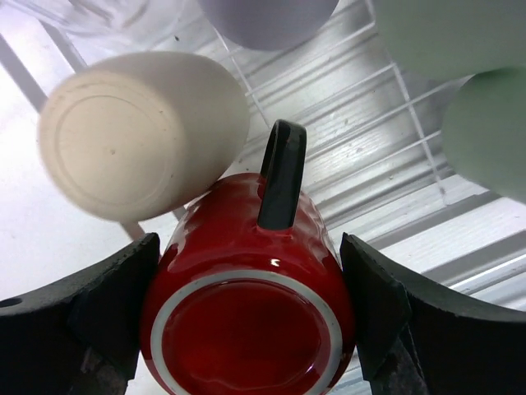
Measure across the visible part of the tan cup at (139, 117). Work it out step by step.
Actual span ~ 5.6 cm
Edges: (114, 57), (176, 207)
Span in the image = sqrt((176 - 114)**2 + (207 - 57)**2) = 162 px
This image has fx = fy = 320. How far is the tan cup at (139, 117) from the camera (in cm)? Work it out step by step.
Depth = focal length * actual span / span in the image = 320 * 5.6 / 162 = 11.1 cm
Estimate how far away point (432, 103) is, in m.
0.246
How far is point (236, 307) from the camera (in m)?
0.103
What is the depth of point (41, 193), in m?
0.275
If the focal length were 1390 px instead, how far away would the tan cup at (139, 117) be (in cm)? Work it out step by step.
Depth = focal length * actual span / span in the image = 1390 * 5.6 / 162 = 48.0 cm
